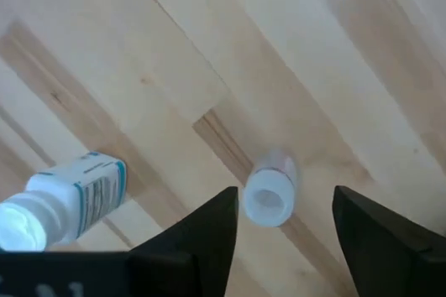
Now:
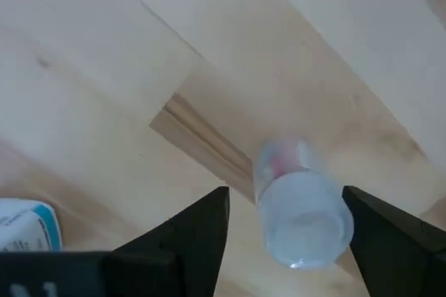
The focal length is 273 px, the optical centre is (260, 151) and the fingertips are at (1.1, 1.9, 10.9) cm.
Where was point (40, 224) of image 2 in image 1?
[118, 173]
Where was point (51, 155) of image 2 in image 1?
[134, 134]
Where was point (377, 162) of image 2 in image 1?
[338, 180]
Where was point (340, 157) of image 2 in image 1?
[312, 171]
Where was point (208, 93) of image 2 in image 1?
[231, 113]
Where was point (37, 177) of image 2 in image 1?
[124, 145]
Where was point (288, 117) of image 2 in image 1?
[280, 137]
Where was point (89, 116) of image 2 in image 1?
[160, 114]
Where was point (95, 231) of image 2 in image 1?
[146, 188]
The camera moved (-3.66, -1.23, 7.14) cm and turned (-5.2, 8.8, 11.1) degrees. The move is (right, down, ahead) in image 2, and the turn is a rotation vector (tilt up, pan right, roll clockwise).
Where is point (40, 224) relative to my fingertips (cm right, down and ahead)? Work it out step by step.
Same point in image 1: (118, 173)
Lens distortion: small
Corrected for the turn = (118, 173) rotated by (5.2, -8.8, -11.1) degrees = (67, 183)
Shift in y = 183 − 224 = -41 px
Pixels from centre = 183 − 151 = 32 px
Depth = (focal length × move down − pixels from centre × move ahead) / shift = (273 × (-1.23) − 32 × 7.14) / (-41) = (-335.79 − 228.48) / (-41) = -564.27 / (-41) = 13.8 cm
Right of the camera ≈ -11.3 cm
Down from the camera ≈ 3.8 cm
From the fingertips = (right, down, depth) − fingertips = (-11.3, 3.8, 13.8) − (1.1, 1.9, 10.9) = (-12.4, 1.9, 2.9) cm
Between the fingers? no
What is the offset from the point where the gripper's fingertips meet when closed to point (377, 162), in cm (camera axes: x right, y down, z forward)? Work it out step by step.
Same point in image 1: (338, 180)
Lens distortion: small
Corrected for the turn = (338, 180) rotated by (5.2, -8.8, -11.1) degrees = (296, 144)
Shift in x = 296 − 377 = -81 px
Pixels from centre = 296 − 260 = 36 px
Depth = (focal length × move right − pixels from centre × move ahead) / shift = (273 × (-3.66) − 36 × 7.14) / (-81) = (-999.18 − 257.04) / (-81) = -1256.22 / (-81) = 15.5 cm
Right of the camera = (x − centre x) × depth / focal length = (377 − 260) × 15.5 / 273 = 6.6 cm
Down from the camera = (y − centre y) × depth / focal length = (162 − 151) × 15.5 / 273 = 0.6 cm
From the fingertips = (right, down, depth) − fingertips = (6.6, 0.6, 15.5) − (1.1, 1.9, 10.9) = (5.5, -1.3, 4.6) cm
Between the fingers? no
